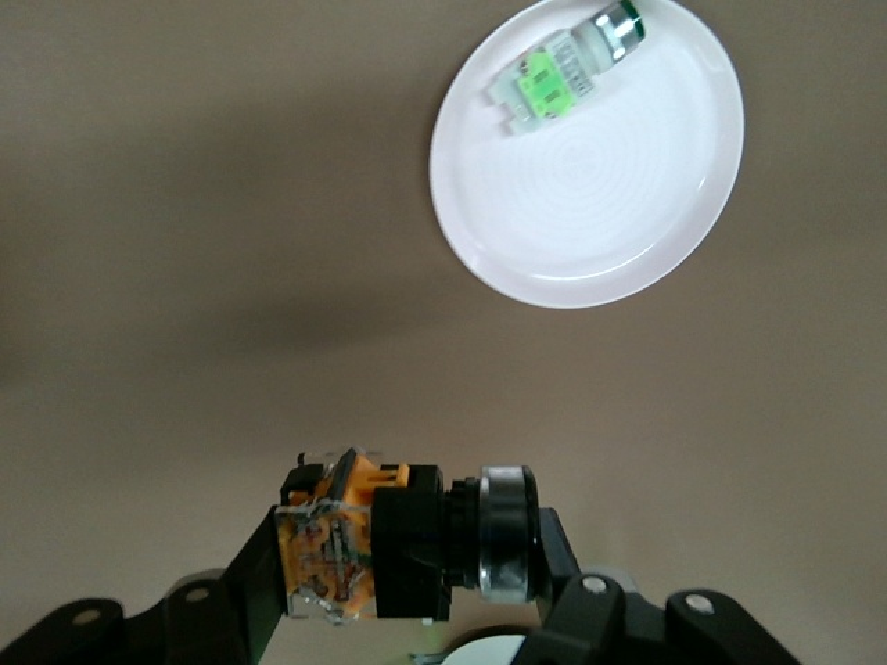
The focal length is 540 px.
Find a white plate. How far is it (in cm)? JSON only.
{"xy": [571, 214], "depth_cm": 34.6}
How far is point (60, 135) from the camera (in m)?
0.316
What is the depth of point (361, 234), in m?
0.352
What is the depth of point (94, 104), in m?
0.308
